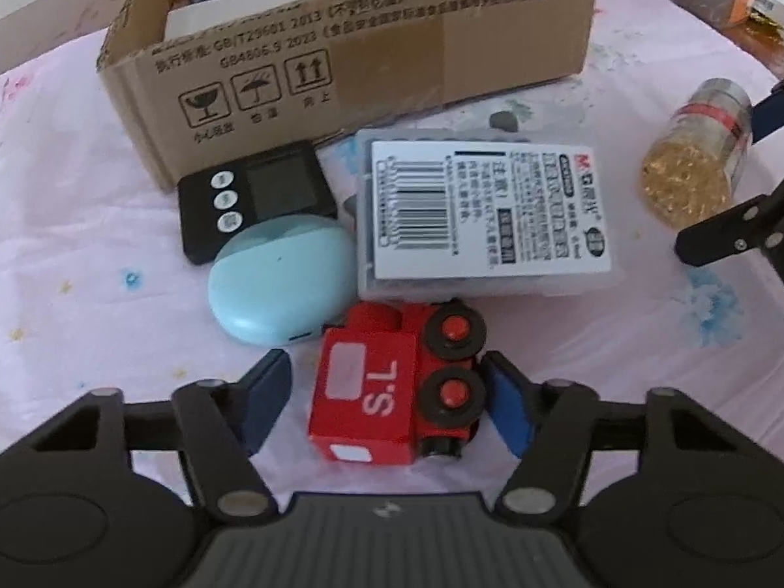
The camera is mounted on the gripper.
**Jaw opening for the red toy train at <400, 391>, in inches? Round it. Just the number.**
2

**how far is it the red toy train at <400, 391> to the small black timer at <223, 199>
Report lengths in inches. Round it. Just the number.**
5

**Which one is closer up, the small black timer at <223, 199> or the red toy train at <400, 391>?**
red toy train

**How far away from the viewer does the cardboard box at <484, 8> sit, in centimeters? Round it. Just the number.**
21

